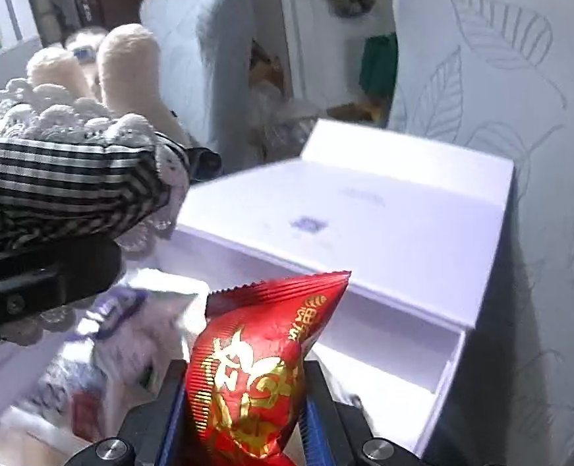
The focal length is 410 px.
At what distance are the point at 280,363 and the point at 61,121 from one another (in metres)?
0.08

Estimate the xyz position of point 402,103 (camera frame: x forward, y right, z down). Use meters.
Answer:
(0.467, 0.144, -0.159)

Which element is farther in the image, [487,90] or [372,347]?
[487,90]

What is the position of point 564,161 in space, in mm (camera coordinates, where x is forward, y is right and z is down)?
(315, 264, -72)

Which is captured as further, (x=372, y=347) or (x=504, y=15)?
(x=504, y=15)

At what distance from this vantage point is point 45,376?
158 mm

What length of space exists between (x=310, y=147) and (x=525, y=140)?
23.3 centimetres

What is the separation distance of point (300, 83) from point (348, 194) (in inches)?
71.25

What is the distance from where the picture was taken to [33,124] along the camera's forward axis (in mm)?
89

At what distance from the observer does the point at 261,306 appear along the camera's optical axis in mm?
115

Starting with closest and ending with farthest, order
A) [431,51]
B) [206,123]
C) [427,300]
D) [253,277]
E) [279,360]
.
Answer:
[279,360] → [427,300] → [253,277] → [431,51] → [206,123]

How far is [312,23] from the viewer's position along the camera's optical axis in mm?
1813

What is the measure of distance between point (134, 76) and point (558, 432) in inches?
17.58

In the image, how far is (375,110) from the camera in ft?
6.81

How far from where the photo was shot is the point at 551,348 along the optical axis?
321 mm

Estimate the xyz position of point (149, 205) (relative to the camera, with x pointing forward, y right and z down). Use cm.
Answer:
(10.5, -3.7, -0.8)

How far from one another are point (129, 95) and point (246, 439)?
0.340 ft

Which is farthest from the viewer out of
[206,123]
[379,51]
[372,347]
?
[379,51]

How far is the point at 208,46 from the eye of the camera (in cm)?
44.9

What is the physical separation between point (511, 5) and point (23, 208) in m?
0.48

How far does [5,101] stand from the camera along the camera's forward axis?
93mm

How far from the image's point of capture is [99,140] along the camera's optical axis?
94mm

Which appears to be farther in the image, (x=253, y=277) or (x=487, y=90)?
(x=487, y=90)
